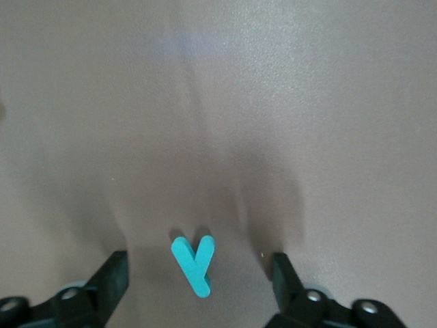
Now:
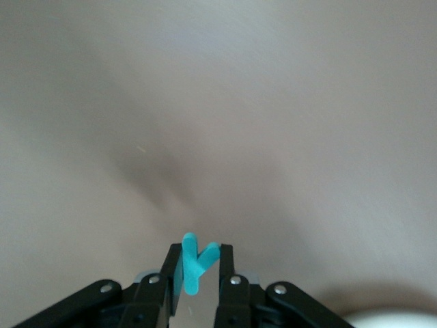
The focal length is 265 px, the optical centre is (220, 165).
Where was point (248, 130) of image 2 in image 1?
[404, 291]
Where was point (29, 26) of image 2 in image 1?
[186, 43]
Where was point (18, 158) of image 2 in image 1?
[78, 198]
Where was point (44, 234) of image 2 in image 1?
hidden
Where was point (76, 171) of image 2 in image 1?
[152, 248]
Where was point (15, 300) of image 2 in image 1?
out of view
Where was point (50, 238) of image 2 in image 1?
hidden
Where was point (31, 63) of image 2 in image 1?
[162, 88]
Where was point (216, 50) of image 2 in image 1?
[414, 181]
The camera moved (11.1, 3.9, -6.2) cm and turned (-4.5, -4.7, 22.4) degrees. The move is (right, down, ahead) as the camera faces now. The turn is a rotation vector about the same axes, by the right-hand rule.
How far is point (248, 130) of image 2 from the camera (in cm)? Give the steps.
Match in image 1: (404, 291)
Lens distortion: small
Corrected for the turn = (404, 291) rotated by (4.5, 4.7, -22.4) degrees = (466, 188)
Shift in x = 466 - 248 = 218 px
Pixels from centre = 466 - 220 = 246 px
Depth = (focal length * move right - pixels from centre * move ahead) / shift = (265 * 11.1 - 246 * (-6.2)) / 218 = (2941.5 - (-1525.2)) / 218 = 4466.7 / 218 = 20.5 cm
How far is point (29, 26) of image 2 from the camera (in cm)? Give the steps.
Match in image 1: (186, 43)
Lens distortion: small
Corrected for the turn = (186, 43) rotated by (4.5, 4.7, -22.4) degrees = (158, 38)
Shift in x = 158 - 29 = 129 px
Pixels from centre = 158 - 220 = -62 px
Depth = (focal length * move right - pixels from centre * move ahead) / shift = (265 * 11.1 - (-62) * (-6.2)) / 129 = (2941.5 - 384.4) / 129 = 2557.1 / 129 = 19.8 cm
